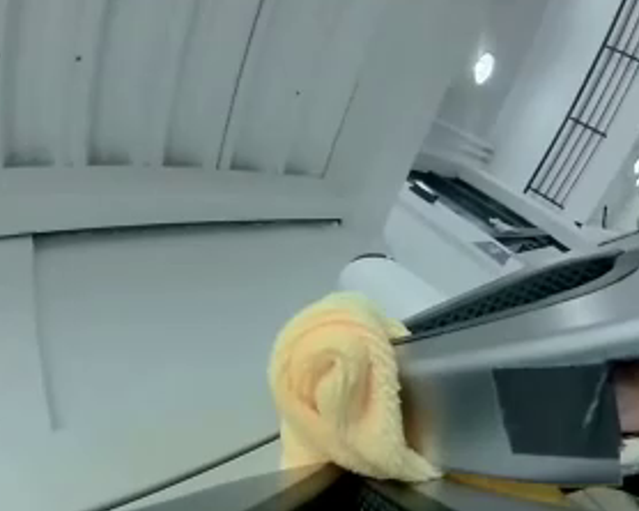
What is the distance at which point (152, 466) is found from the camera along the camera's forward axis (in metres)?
0.461

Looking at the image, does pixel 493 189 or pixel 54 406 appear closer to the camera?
pixel 54 406

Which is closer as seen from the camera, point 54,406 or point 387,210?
point 54,406

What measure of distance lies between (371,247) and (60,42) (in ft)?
4.062

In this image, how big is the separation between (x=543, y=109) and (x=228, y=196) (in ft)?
21.449

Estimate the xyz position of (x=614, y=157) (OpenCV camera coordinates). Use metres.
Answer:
(4.937, -1.789, 4.695)

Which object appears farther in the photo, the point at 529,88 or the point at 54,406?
the point at 529,88

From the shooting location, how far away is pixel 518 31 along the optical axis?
196.06 inches

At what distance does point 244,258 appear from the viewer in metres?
1.056

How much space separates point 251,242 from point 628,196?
6.543 meters

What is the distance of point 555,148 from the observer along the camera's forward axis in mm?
5395

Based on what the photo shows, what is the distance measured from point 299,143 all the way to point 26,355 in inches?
45.48

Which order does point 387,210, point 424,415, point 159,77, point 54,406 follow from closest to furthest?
point 424,415
point 54,406
point 159,77
point 387,210

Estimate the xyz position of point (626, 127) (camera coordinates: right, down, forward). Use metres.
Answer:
(5.063, -2.292, 4.493)

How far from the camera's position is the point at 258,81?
3.725 feet

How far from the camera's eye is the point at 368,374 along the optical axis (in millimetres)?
73

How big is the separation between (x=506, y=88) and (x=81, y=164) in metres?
6.896

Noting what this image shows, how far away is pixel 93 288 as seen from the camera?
747 mm

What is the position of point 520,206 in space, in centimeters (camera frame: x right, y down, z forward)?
(318.8, -84.6, 504.5)

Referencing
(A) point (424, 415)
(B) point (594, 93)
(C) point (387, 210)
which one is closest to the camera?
(A) point (424, 415)

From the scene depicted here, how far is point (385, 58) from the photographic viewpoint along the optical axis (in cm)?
124.3

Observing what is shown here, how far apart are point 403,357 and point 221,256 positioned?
3.261 feet

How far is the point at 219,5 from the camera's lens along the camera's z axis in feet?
3.030
